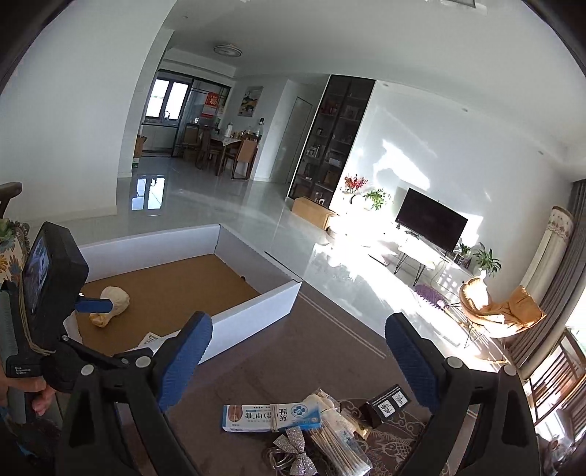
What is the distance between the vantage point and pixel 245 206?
295.5 cm

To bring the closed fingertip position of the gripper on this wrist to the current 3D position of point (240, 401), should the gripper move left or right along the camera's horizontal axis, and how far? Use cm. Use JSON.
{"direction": "left", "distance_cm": 9.4}

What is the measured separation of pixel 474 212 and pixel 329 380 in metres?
2.88

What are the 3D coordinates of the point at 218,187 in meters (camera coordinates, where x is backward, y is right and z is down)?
(-3.381, -1.265, -1.028)

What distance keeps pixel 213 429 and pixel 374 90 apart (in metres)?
3.71

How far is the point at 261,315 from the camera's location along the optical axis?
0.43 m

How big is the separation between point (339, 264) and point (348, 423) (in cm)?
199.4

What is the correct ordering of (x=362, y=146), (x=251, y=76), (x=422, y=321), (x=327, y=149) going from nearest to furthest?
(x=422, y=321)
(x=362, y=146)
(x=327, y=149)
(x=251, y=76)

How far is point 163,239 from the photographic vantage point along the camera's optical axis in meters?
0.48

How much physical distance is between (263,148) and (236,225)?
2643 millimetres

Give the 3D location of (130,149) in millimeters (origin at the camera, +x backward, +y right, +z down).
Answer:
(-2302, -2358, -1449)

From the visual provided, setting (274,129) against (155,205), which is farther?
(274,129)

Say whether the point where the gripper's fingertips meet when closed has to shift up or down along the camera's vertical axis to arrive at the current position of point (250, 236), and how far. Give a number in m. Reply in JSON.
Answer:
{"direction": "up", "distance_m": 0.183}

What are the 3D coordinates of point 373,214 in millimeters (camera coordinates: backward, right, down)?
(-2888, 1019, -504)

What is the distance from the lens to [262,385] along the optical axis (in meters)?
0.34

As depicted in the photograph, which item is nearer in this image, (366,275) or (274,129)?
(366,275)

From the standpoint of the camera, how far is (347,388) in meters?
0.39

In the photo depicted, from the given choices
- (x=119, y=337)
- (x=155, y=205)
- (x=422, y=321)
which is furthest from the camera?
(x=155, y=205)

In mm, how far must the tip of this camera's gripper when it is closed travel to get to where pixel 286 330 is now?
390

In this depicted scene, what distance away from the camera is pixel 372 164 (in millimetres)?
2916

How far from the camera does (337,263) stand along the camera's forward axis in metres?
2.25

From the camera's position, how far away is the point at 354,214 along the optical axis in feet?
9.83

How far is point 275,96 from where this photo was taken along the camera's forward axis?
3885mm

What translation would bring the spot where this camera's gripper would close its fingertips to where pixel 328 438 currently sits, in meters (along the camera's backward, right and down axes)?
(-0.115, 0.045, 0.237)

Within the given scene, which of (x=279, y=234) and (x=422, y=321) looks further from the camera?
(x=279, y=234)

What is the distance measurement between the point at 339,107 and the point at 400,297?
2.85 metres

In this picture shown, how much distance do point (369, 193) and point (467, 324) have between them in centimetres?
211.0
